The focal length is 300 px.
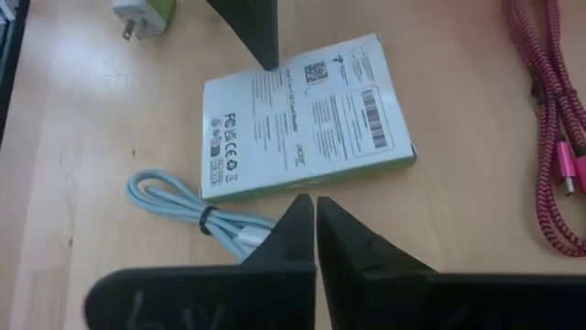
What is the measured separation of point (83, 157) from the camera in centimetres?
23.3

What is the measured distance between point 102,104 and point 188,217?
13.8 centimetres

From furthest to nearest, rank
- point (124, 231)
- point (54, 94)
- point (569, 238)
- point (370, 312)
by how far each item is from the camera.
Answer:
point (54, 94) > point (124, 231) > point (569, 238) > point (370, 312)

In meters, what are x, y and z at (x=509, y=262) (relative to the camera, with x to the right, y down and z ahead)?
(0.102, 0.046, 0.141)

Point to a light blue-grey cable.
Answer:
(194, 219)

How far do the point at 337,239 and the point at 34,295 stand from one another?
0.784ft

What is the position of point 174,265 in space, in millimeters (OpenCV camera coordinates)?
(-73, 63, 186)

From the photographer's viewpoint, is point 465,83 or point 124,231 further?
point 124,231

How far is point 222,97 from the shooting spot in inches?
7.76

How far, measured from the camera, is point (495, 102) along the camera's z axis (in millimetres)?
163

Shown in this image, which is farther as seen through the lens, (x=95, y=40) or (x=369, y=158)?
(x=95, y=40)

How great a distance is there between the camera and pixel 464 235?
14.9cm

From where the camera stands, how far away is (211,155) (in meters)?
0.182

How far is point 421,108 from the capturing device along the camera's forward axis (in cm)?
17.3

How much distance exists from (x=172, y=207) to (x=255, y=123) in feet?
0.234

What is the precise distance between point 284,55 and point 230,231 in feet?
0.407

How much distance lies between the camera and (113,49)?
0.862ft

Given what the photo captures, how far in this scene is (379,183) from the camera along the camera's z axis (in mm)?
167
